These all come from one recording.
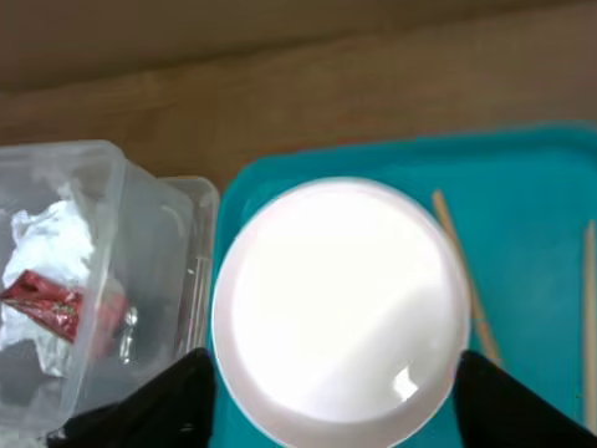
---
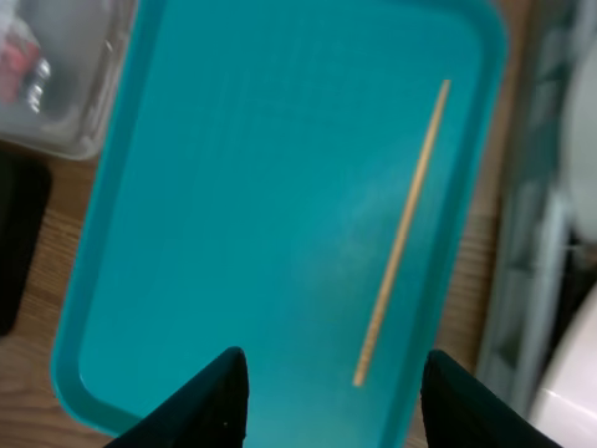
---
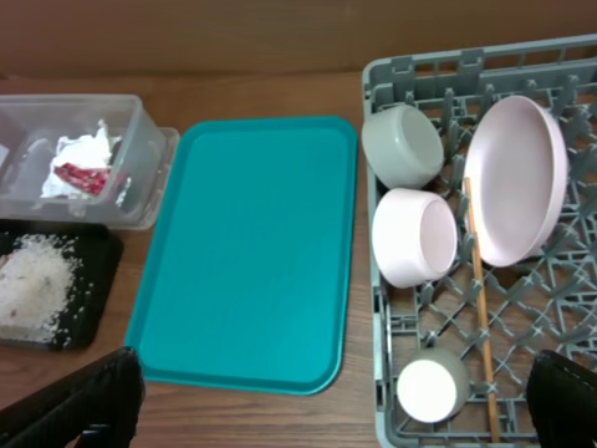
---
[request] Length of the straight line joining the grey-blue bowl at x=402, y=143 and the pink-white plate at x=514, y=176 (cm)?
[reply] About 13.1 cm
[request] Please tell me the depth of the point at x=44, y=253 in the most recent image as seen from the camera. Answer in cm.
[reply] About 68.6 cm
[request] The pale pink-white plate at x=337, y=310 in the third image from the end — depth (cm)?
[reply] About 29.4 cm
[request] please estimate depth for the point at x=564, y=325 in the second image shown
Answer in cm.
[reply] About 18.6 cm
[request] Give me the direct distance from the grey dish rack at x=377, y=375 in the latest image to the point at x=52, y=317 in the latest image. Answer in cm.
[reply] About 50.4 cm
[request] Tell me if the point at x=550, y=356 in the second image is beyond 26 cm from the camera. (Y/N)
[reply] N
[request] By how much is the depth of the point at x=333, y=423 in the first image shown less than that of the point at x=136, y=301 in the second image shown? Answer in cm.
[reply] 9.0 cm
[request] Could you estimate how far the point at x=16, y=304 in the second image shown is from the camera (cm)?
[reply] About 39.1 cm
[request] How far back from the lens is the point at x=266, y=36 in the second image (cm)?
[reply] About 33.5 cm
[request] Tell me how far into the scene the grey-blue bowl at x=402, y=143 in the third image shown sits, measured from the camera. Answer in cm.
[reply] About 46.0 cm
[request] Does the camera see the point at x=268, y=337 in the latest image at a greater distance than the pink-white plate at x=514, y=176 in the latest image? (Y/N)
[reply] Y
